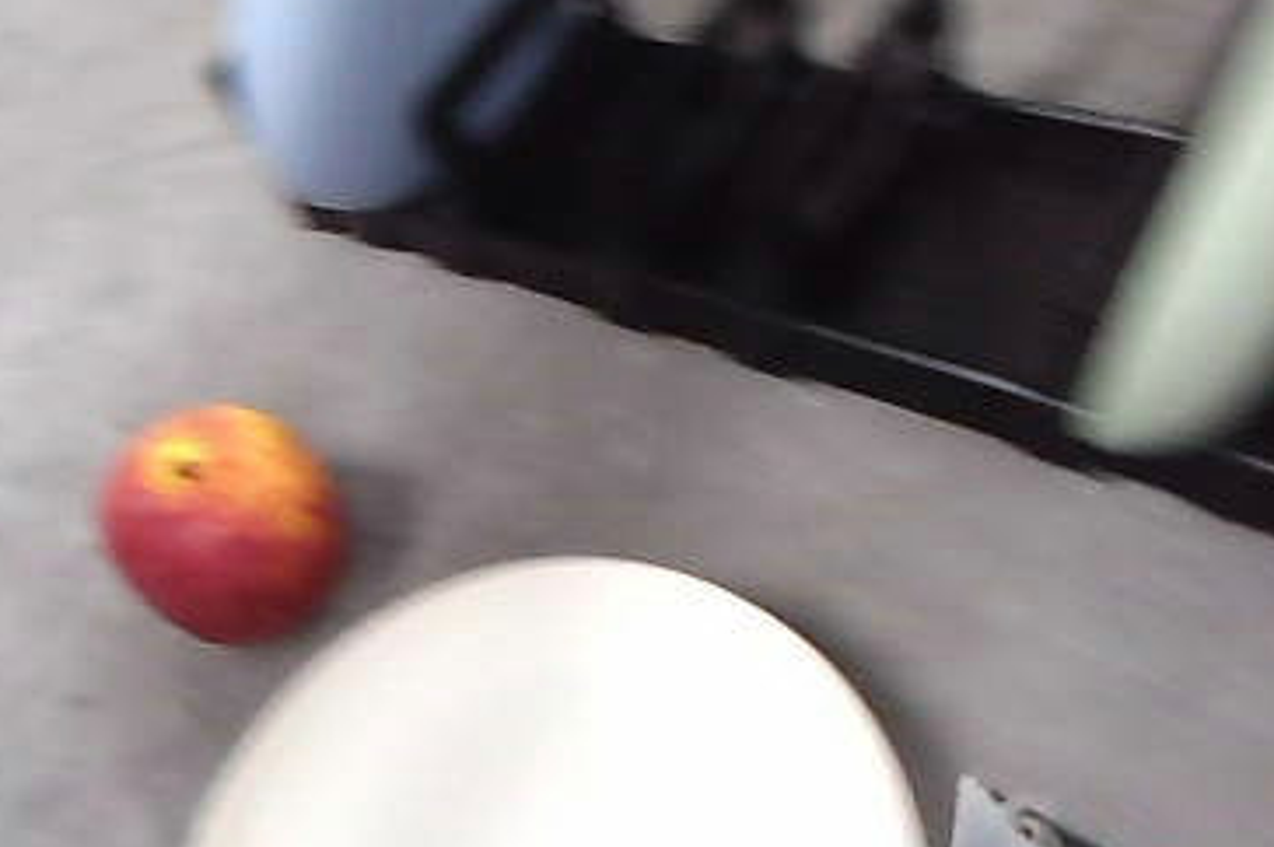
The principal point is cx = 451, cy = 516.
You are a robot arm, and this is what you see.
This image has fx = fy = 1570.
Input: Hey, could you tell me where the apple sits relative to the gripper camera? Give me x, y, z in m, with the axes defined as x right, y up, z backward.
Output: (-0.070, 0.001, -0.476)
